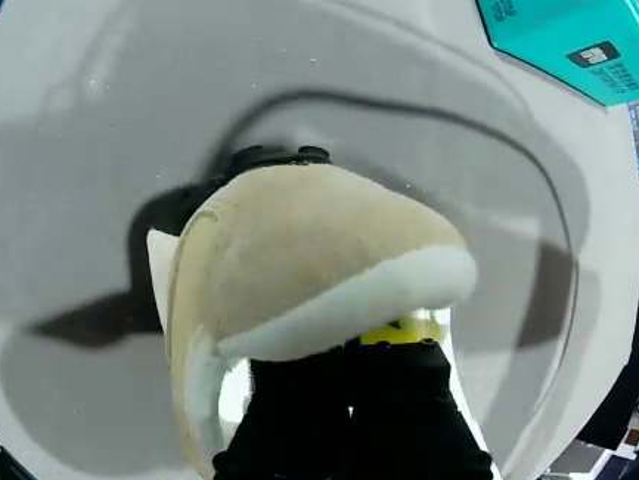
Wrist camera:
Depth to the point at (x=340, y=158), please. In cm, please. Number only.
16.4
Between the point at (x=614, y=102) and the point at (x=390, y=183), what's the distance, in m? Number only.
0.481
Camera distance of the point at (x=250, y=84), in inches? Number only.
5.7
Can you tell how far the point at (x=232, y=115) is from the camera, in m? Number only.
0.143
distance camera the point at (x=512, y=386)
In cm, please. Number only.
23.7
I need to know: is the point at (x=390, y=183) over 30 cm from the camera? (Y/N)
N
